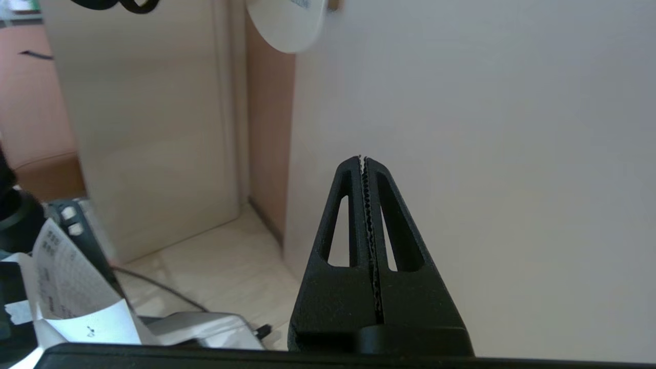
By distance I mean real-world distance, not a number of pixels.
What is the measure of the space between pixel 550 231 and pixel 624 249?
73 millimetres

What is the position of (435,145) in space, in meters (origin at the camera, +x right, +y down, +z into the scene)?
(0.164, -0.061, 0.506)

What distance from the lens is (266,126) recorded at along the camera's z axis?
101.4cm

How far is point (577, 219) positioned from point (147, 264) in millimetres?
1155

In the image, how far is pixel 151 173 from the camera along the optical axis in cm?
94.6

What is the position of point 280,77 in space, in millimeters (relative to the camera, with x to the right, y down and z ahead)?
(-126, -281, 865)

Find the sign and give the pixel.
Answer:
(287, 25)

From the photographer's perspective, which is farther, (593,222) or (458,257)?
(458,257)

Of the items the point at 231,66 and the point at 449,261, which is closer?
the point at 449,261

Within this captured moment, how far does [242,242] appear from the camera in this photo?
3.821 ft

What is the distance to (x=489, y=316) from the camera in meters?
0.542

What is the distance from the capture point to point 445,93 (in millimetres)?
462

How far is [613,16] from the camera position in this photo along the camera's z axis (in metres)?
0.299

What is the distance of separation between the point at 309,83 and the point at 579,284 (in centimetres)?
57.7

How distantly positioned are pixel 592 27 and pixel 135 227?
1.129 metres

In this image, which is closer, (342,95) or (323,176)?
(342,95)

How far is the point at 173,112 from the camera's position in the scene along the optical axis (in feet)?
2.890

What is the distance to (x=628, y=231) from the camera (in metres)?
0.347
